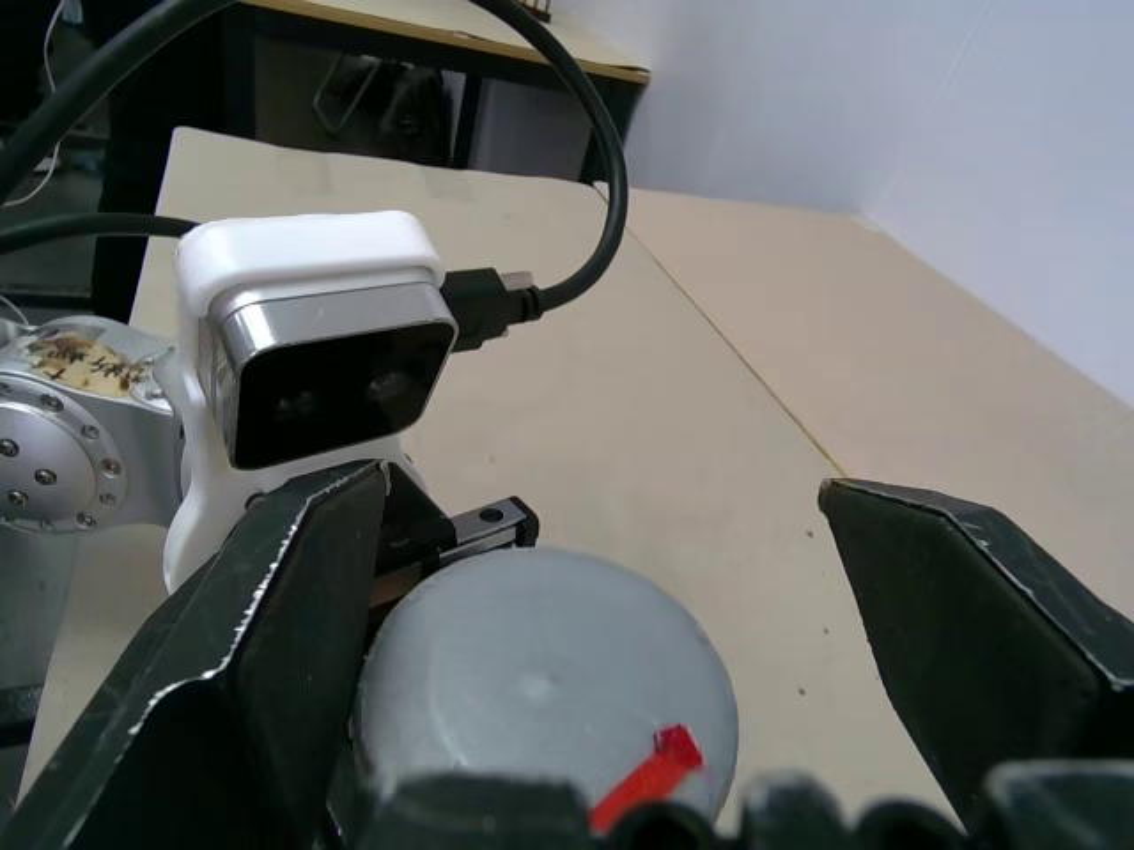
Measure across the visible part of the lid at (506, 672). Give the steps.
Real span ≈ 4.7 cm
Edge pixels: (368, 660), (731, 693)
Span in the image = √((731 - 368)² + (693 - 660)²) = 364 px
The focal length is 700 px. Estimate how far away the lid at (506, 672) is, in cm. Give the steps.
Depth = focal length · real span / span in the image = 700 · 4.7 / 364 = 9.0 cm
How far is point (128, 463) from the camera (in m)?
0.198
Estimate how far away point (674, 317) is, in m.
0.536
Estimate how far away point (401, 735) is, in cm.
7.9
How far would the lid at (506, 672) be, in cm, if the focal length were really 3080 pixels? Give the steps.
Depth = focal length · real span / span in the image = 3080 · 4.7 / 364 = 39.8 cm
